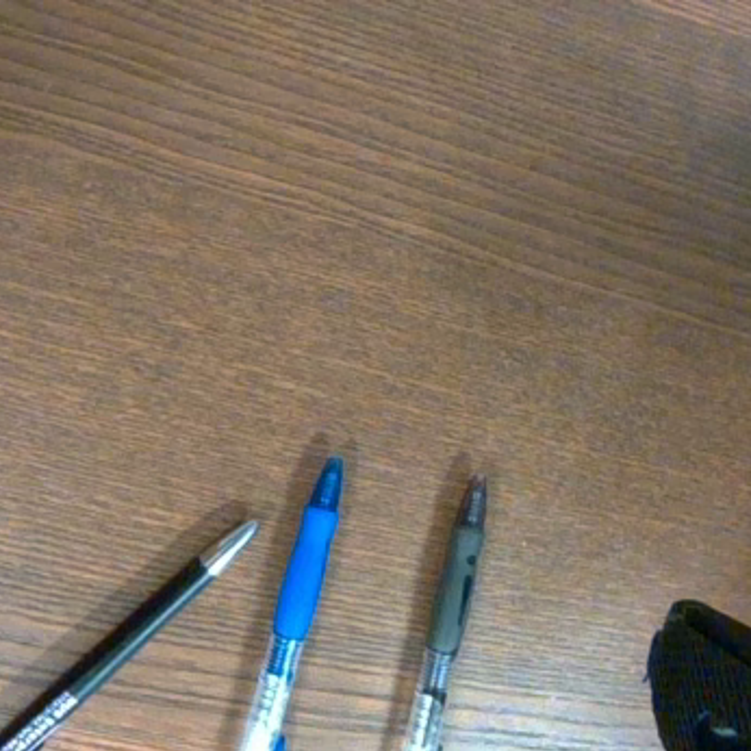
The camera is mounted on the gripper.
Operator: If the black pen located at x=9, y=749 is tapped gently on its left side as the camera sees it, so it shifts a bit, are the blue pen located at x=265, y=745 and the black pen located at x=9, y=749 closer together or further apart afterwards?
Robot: closer together
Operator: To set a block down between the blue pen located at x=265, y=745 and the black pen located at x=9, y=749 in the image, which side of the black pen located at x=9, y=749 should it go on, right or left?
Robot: right
